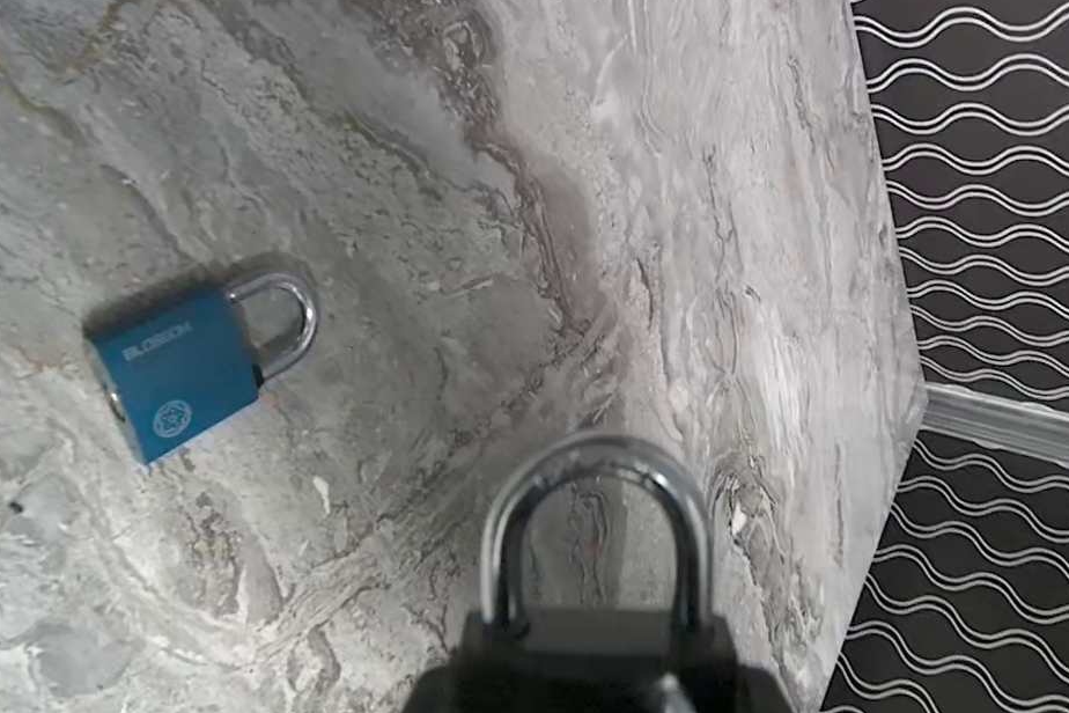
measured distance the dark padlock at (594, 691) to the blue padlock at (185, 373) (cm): 17
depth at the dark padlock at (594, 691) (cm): 8
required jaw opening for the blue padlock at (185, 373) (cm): 4
